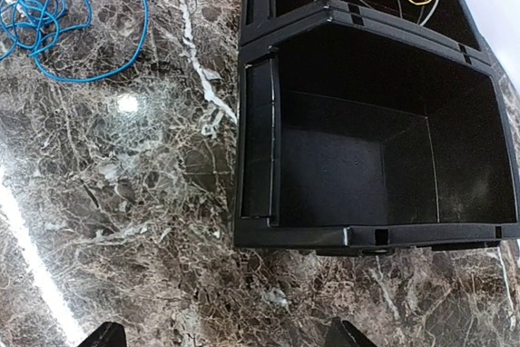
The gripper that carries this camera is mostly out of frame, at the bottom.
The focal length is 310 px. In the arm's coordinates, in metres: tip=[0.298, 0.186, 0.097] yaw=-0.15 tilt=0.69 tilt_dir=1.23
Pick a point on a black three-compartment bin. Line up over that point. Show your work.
Black three-compartment bin: pixel (375, 147)
Where the gripper would land: (204, 302)
Gap right in the image ≈ 0.125 m
Gap up in the image ≈ 0.102 m
Image right, in the arm's axes = (cos(yaw), sin(yaw)) = (cos(-0.15), sin(-0.15)) = (0.989, -0.149)
Image up, in the arm's axes = (-sin(yaw), cos(yaw)) = (0.149, 0.989)
Move = gap right × image right + gap up × image up = 0.125 × (0.989, -0.149) + 0.102 × (0.149, 0.989) = (0.139, 0.082) m
New position = tip + move = (0.298, 0.186) + (0.139, 0.082) = (0.437, 0.268) m
Distance to move = √(0.139² + 0.082²) = 0.161 m
Already lined up (within 0.02 m)? 0.161 ≥ 0.02, so no
